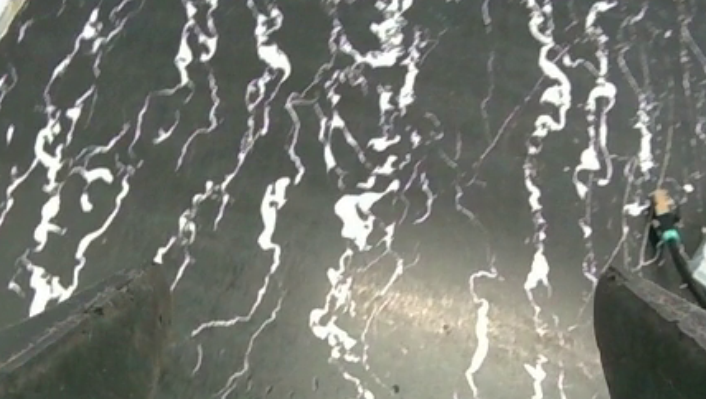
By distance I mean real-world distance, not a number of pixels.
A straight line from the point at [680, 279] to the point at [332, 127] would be 26.3 cm long.
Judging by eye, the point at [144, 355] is 13.8 cm from the camera.
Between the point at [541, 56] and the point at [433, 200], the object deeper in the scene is the point at [541, 56].
